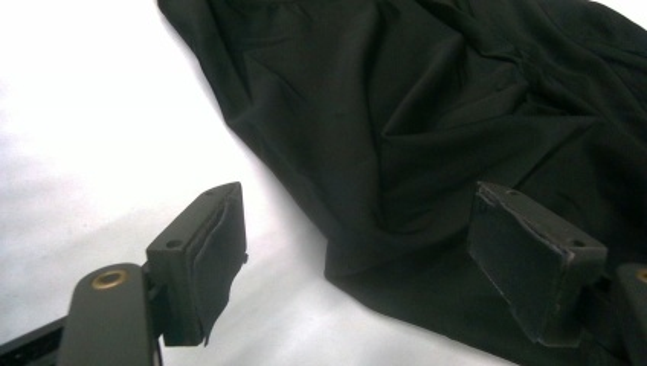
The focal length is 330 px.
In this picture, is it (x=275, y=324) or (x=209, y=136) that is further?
(x=209, y=136)

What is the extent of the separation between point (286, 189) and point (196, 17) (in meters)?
0.124

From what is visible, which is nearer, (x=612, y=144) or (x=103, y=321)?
(x=103, y=321)

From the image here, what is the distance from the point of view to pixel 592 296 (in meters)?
0.062

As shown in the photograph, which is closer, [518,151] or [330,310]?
[330,310]

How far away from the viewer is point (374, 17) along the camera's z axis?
236mm

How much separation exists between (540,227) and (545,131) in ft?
0.516

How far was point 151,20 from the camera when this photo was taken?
20.3cm

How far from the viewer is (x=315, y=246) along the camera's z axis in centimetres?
14.9

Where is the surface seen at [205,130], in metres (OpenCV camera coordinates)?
(-0.061, -0.027, 0.169)

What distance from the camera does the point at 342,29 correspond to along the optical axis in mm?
230

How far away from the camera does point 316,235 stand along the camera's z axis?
0.498 ft

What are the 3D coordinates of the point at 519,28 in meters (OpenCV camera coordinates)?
(0.163, -0.129, 0.273)

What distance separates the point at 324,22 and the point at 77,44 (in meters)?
0.150

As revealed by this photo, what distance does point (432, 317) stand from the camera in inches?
5.53

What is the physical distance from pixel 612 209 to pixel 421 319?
0.459 feet

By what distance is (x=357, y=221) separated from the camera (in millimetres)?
147
